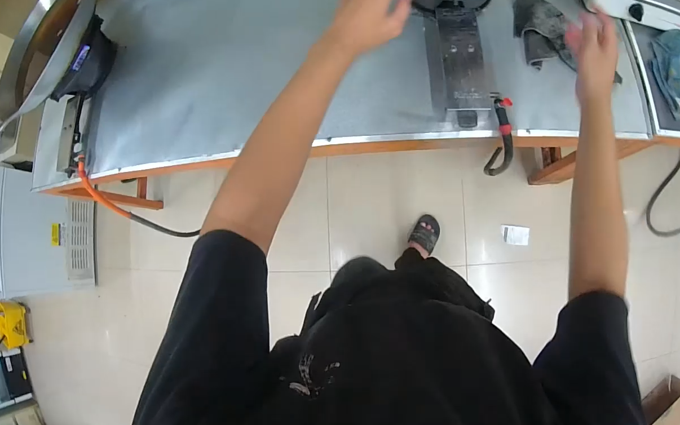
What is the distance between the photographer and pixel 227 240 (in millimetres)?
318

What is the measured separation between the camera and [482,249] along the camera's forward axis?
4.551 feet

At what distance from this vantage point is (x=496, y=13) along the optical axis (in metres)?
0.653

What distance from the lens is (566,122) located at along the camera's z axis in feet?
2.017

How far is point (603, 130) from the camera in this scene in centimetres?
33.9

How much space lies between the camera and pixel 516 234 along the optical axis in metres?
1.355

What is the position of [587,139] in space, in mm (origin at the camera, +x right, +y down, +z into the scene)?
(315, -97, 360)

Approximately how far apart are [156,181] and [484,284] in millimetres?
1798

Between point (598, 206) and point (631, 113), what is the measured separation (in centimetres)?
44.4

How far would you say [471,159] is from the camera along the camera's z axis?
138.1 centimetres

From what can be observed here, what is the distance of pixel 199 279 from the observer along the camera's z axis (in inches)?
11.19

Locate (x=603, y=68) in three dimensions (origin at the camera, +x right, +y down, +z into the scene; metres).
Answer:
(0.340, -0.195, 0.333)

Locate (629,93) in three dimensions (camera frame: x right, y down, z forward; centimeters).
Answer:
(63.8, -27.7, 54.6)

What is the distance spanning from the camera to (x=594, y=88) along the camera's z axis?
0.343m
